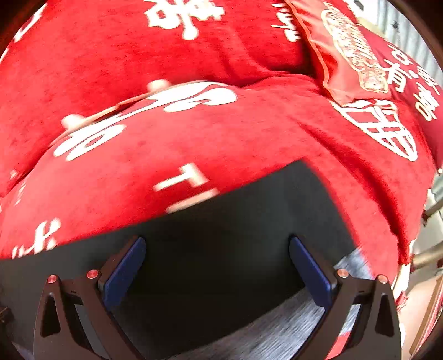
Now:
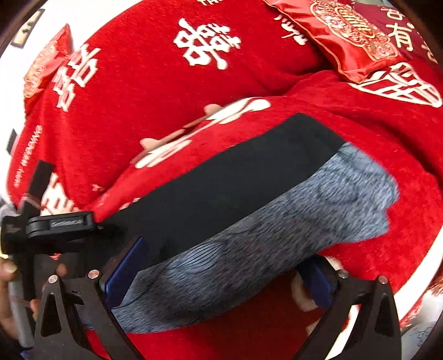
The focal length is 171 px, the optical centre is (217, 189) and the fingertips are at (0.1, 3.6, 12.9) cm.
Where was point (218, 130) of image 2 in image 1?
[162, 121]
